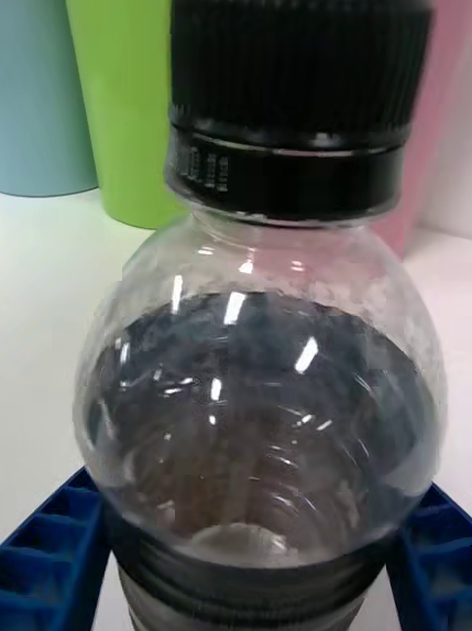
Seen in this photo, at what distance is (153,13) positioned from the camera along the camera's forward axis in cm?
31.1

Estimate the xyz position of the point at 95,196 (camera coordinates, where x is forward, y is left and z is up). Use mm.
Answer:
(480, 156, 131)

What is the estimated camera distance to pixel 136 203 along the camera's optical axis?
0.407 meters

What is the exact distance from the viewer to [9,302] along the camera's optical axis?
313 mm

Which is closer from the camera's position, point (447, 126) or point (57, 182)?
point (447, 126)

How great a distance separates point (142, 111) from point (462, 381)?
0.313 metres

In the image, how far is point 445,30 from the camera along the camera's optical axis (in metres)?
0.260

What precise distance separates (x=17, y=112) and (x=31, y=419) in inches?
13.14

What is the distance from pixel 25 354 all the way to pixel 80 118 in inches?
11.40

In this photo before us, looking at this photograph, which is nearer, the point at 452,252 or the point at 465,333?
the point at 465,333

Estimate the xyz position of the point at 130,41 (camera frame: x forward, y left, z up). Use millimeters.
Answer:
(324, 79, 206)

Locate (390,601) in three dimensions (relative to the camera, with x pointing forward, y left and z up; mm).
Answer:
(162, -59, -110)

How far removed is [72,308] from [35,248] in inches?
4.18

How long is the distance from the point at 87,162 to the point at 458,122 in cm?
37.4

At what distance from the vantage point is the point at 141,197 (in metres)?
0.402

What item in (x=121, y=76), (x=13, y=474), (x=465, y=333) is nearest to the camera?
(x=13, y=474)

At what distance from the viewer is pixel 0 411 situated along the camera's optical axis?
23.1 centimetres

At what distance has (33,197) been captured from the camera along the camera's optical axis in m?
0.473

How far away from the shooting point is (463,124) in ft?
1.253

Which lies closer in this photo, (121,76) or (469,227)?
(121,76)

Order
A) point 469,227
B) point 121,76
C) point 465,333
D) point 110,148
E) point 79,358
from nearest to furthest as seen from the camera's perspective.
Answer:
point 79,358 < point 465,333 < point 121,76 < point 110,148 < point 469,227

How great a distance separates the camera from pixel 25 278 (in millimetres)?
340

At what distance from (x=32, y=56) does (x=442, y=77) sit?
35.0 centimetres
